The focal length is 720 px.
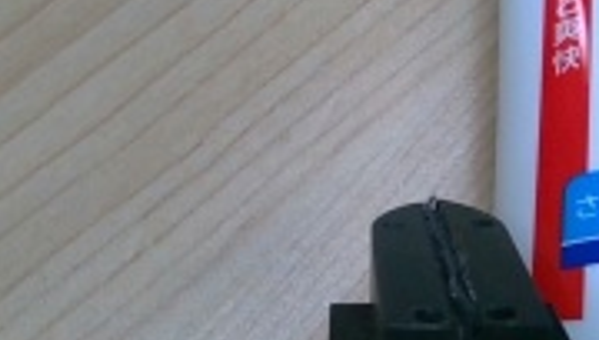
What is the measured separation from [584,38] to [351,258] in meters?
0.054

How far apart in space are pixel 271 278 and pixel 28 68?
65 mm

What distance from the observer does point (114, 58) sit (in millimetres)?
149

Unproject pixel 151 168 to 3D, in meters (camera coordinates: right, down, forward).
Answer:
(-0.027, 0.000, 0.139)

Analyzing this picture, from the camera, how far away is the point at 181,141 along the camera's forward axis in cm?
14.1

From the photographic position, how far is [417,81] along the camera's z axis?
143 mm

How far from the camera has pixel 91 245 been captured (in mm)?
134

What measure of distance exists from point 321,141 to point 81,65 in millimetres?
50

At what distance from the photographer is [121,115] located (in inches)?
5.66

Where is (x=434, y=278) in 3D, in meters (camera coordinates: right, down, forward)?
(0.016, 0.013, 0.082)

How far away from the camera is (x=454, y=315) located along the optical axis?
77mm

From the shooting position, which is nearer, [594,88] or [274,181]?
[594,88]

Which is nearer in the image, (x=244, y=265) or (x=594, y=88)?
(x=594, y=88)

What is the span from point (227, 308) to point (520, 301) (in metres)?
0.064

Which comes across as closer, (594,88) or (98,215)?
(594,88)

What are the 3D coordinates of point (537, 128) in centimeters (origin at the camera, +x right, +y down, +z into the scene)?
(3.7, -0.6, 10.9)

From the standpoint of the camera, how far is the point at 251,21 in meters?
0.150

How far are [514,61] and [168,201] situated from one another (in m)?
0.067

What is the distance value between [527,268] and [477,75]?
0.064 metres

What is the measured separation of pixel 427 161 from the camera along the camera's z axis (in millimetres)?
136

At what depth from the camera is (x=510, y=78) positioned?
12.0cm
